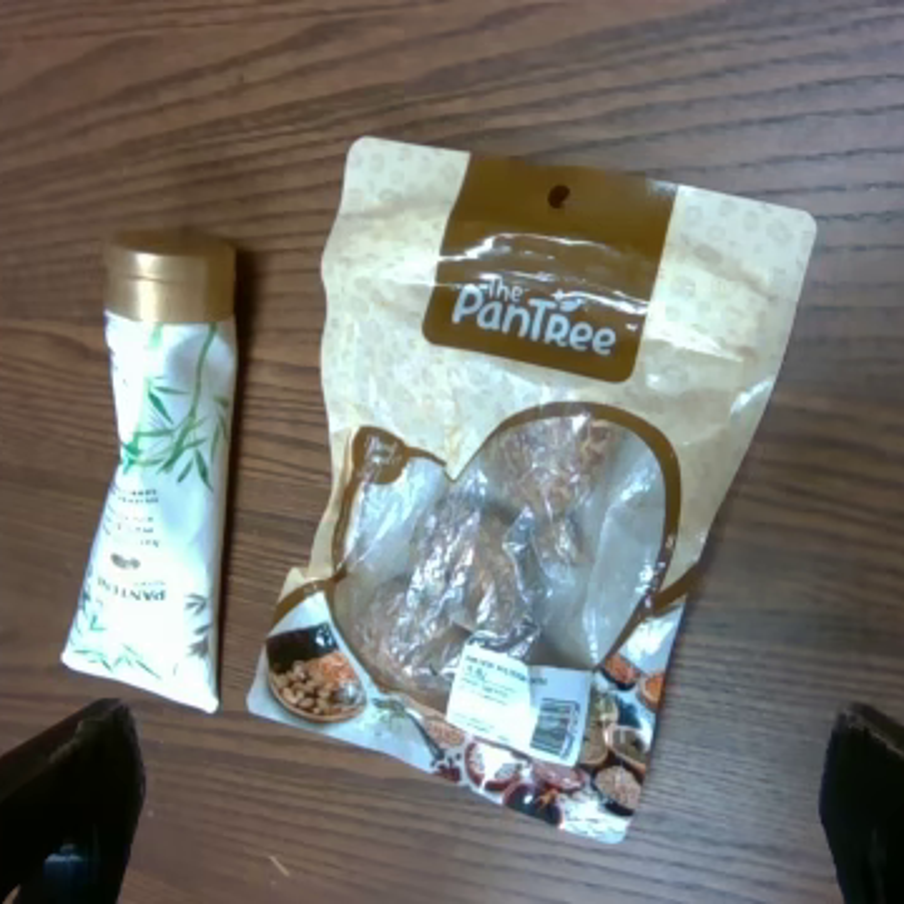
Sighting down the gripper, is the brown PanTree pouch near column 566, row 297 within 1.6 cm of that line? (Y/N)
N.
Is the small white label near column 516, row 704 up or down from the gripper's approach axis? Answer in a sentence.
In the gripper's frame, the vertical direction toward the small white label near column 516, row 704 is down.
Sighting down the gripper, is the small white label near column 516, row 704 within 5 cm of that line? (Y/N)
N.
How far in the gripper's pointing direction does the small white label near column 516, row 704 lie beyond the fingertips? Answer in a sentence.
The approach-axis offset between the TCP and the small white label near column 516, row 704 is 15.3 cm.
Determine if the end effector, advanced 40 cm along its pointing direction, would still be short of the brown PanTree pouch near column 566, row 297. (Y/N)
N.
